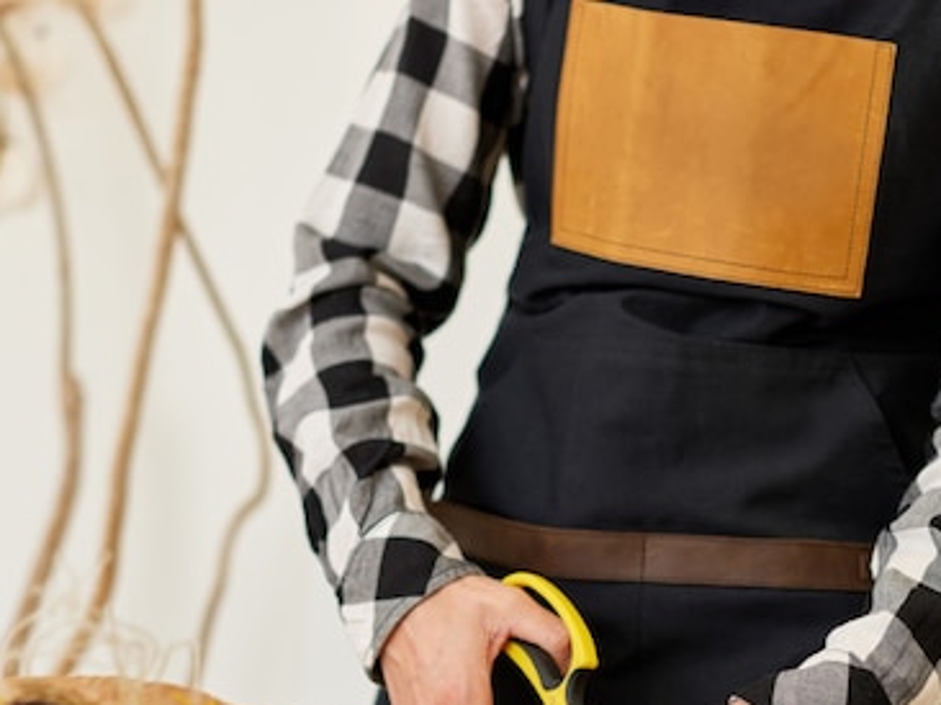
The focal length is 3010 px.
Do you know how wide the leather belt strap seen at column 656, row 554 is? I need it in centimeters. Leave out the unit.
3.6

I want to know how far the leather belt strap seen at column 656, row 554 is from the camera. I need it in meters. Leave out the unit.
2.322

